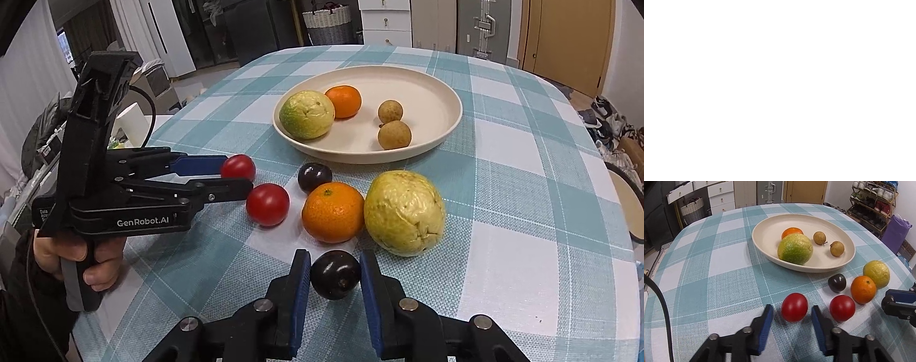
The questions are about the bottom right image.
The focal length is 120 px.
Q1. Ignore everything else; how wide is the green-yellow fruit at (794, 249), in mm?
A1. 55 mm, roughly.

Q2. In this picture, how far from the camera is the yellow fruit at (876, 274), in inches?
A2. Somewhere near 6.5 in.

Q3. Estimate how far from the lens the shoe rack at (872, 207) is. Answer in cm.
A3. It's roughly 120.9 cm from the lens.

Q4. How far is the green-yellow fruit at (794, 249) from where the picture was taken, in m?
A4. 0.172 m, roughly.

